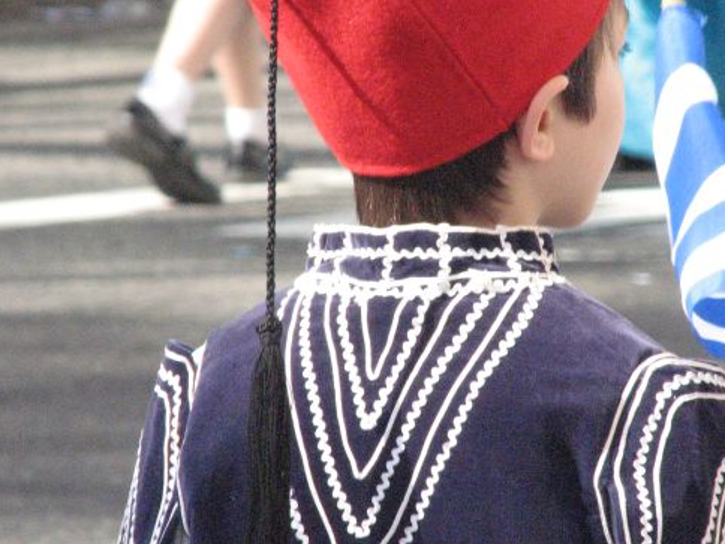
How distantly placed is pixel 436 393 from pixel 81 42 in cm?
1939

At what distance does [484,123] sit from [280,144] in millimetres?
12103

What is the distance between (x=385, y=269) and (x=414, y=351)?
0.28ft

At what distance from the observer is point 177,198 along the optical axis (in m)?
14.0

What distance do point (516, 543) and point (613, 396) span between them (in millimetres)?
128

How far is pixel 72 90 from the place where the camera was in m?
19.4

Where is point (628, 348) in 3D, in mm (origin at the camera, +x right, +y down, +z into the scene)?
(190, 55, 3533)

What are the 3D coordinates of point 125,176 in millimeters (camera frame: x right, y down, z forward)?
(-735, -297, 15282)

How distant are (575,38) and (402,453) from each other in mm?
334

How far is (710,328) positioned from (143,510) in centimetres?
74

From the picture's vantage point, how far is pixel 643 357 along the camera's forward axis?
352 cm

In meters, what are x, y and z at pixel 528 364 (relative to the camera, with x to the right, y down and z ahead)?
(0.12, 0.07, 3.55)

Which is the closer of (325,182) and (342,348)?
(342,348)

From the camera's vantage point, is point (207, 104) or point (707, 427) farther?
point (207, 104)

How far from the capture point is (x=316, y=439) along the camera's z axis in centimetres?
365

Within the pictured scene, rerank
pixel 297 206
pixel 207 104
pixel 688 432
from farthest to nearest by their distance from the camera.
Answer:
pixel 207 104 → pixel 297 206 → pixel 688 432

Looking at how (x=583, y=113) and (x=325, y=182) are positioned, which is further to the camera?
(x=325, y=182)

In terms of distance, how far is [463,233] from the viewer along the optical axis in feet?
12.0

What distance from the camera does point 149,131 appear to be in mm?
13665

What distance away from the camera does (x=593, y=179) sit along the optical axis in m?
3.77

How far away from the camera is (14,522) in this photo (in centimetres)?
819

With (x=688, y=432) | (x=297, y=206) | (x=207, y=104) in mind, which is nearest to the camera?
(x=688, y=432)

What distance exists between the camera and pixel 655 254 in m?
12.2
